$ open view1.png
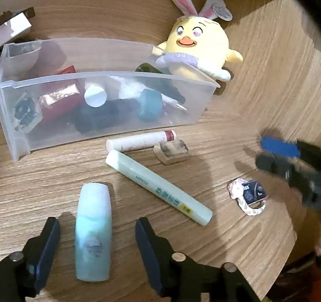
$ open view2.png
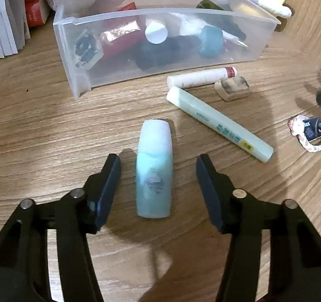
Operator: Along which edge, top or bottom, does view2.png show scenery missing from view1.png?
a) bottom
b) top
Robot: a)
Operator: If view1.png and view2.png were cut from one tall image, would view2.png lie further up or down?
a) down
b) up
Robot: a)
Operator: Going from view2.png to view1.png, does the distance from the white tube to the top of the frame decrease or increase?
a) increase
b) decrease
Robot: a)
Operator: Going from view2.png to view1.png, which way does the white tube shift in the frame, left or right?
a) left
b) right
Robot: a)
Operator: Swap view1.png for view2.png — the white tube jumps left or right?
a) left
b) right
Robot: b)
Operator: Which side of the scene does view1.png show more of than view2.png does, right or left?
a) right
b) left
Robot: a)
